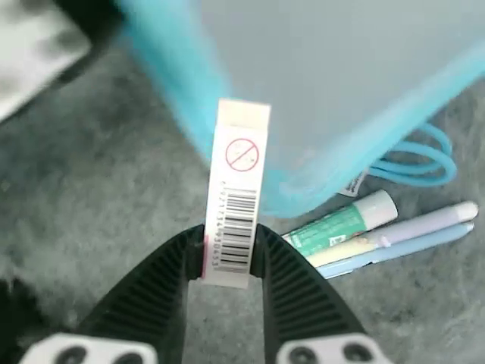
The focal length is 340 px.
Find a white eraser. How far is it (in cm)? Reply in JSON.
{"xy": [233, 205], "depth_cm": 11.6}
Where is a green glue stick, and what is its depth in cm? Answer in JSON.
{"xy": [341, 225], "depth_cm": 22.5}
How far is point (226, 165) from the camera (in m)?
0.113
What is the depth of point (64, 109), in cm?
21.4
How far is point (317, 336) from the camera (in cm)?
8.0
